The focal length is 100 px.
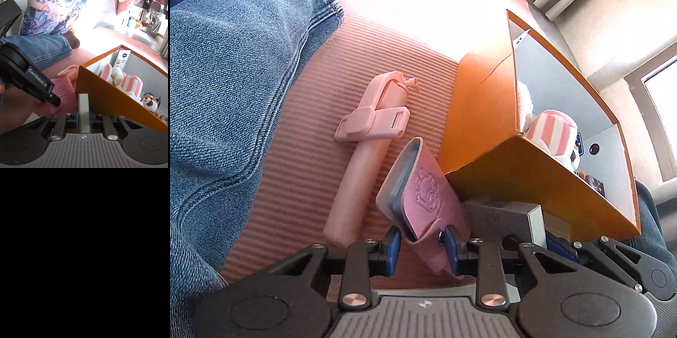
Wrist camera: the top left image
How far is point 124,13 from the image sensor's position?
1179mm

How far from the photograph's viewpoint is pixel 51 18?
274 millimetres

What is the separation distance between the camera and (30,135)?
0.171 feet

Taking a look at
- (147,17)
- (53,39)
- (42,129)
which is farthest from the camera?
(147,17)

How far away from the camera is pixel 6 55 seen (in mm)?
65

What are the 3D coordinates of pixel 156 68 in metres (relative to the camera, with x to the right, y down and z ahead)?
(0.233, -0.053, 0.247)

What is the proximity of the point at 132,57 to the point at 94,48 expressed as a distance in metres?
0.269

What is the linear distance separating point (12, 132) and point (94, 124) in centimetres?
7.3

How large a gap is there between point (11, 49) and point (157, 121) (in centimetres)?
21.4

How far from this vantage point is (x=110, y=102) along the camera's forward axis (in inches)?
6.47

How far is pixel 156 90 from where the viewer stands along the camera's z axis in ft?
0.905

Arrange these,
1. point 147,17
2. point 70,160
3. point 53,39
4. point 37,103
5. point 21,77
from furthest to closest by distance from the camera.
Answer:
point 147,17 → point 53,39 → point 37,103 → point 21,77 → point 70,160

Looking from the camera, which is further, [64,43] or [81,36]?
[81,36]

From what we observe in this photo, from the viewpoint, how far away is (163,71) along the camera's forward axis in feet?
0.757

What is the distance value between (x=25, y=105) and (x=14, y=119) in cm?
5.0

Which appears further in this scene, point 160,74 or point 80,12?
point 80,12

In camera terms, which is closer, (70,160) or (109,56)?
(70,160)

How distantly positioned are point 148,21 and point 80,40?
98.62 inches

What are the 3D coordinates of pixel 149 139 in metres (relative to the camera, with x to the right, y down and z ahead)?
(0.044, 0.037, 0.045)

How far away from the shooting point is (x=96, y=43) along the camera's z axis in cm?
57.5

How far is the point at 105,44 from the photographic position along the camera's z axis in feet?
1.895

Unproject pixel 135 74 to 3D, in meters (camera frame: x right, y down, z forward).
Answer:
(0.183, -0.035, 0.310)

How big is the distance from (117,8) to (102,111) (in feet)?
5.380
